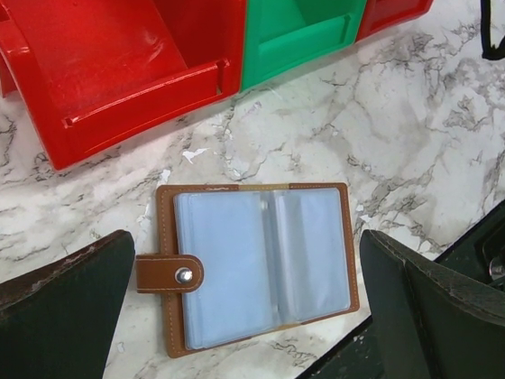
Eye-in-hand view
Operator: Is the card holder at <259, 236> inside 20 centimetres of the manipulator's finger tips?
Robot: yes
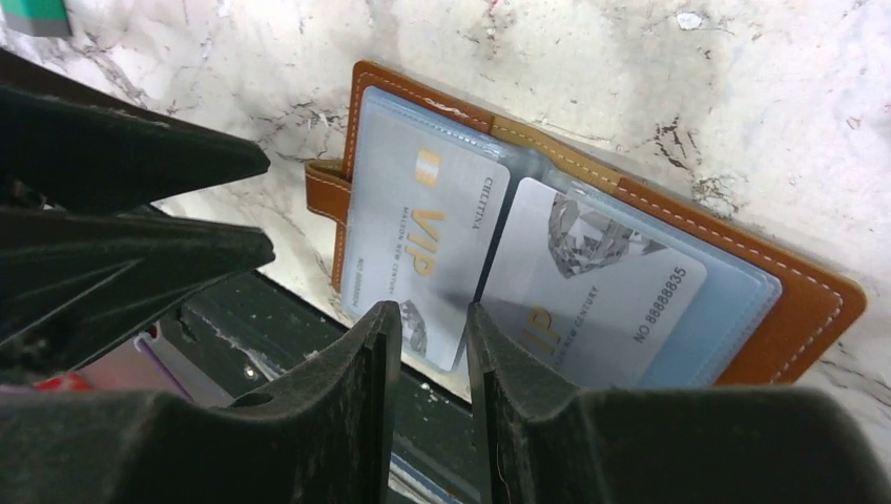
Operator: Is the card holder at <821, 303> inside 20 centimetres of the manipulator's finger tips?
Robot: yes
